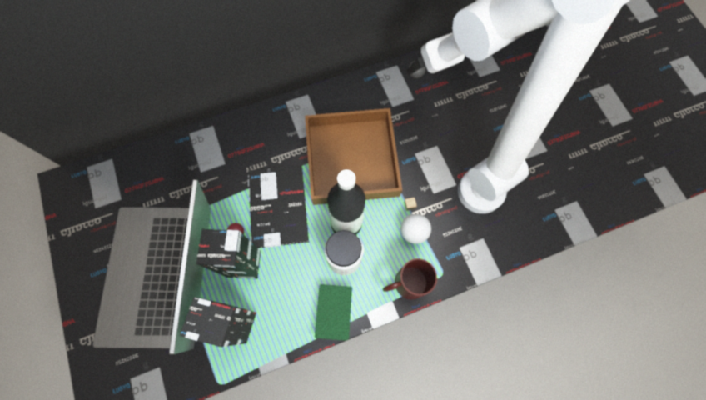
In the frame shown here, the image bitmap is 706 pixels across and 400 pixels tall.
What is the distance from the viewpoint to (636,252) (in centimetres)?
191.1

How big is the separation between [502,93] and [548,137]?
168 millimetres

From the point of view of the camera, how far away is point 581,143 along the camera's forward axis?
1044 millimetres

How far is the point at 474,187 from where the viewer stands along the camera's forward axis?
0.90m

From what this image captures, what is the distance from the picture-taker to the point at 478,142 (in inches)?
40.95

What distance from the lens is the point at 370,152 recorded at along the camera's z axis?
1.02 m

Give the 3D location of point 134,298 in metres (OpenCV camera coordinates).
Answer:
(-0.486, 0.220, 0.894)

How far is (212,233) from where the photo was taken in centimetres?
74.8

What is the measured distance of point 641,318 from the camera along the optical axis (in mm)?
1818

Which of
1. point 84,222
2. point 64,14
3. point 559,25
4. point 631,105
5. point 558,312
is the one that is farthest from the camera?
point 558,312

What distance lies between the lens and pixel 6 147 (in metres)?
2.03

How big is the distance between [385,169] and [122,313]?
685mm

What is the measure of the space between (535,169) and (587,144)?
16.1 centimetres

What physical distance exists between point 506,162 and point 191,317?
2.127ft

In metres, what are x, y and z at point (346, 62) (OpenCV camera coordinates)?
(-0.019, -0.407, 1.195)

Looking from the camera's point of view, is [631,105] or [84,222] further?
[631,105]

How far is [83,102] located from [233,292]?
0.57m

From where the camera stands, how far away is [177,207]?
3.151ft

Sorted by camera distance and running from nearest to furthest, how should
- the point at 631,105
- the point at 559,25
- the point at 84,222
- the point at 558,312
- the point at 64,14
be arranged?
the point at 559,25
the point at 64,14
the point at 84,222
the point at 631,105
the point at 558,312

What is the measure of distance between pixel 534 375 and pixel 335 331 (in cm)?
129.2

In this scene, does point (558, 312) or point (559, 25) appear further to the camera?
point (558, 312)

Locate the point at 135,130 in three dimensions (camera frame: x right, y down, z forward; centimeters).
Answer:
(-60.4, -19.3, 111.4)

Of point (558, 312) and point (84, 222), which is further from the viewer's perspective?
point (558, 312)
